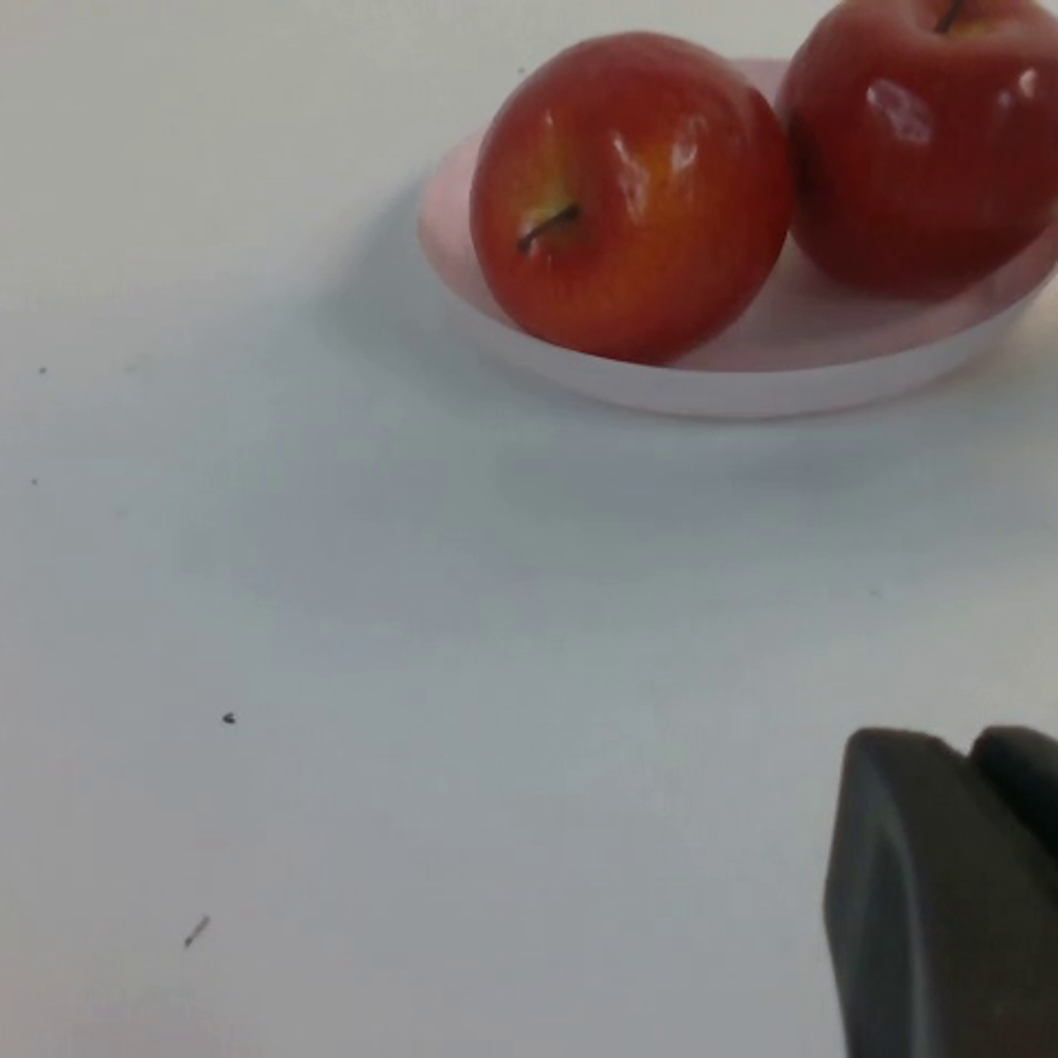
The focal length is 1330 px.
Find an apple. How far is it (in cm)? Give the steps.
Position in the image: (631, 181)
Endpoints: (478, 157), (786, 234)
Size in the image = sqrt((786 - 478)^2 + (234 - 157)^2) = 317 px
Physical size: about 7.7 cm
Distance = focal length * physical size / size in the image = 1330 * 7.7 / 317 = 32.3 cm
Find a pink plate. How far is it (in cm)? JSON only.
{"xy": [818, 347], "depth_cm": 35.7}
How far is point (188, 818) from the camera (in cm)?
26.9
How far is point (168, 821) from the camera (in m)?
0.269
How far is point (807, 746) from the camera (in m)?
0.268
